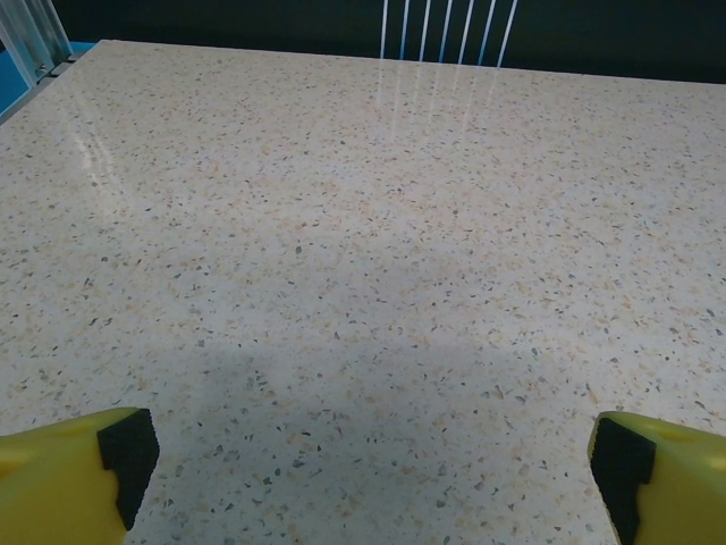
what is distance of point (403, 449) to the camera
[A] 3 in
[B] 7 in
B
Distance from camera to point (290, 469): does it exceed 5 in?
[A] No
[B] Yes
B
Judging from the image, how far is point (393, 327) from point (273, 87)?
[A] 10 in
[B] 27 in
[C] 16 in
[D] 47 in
A
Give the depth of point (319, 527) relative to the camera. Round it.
6 in.
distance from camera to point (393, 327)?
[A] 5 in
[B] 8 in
B
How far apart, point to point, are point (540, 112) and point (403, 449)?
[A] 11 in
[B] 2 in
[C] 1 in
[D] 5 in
A
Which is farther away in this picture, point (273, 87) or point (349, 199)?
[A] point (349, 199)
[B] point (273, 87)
B
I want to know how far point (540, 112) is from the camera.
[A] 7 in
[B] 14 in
B
